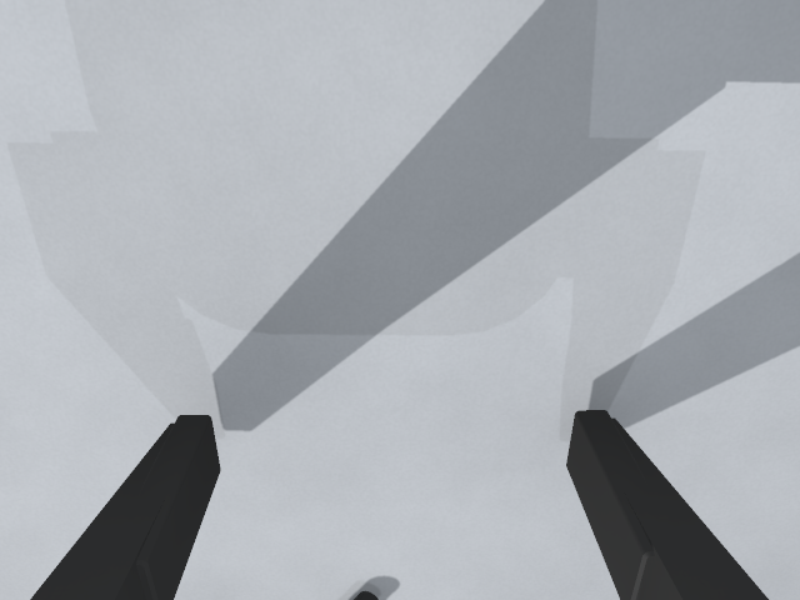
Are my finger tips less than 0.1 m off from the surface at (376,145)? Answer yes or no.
Yes.
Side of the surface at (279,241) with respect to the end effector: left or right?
Left.
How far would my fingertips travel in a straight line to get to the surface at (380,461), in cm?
Around 1.4 cm to the surface at (380,461).
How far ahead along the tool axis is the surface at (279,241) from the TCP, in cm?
Roughly 0.6 cm.
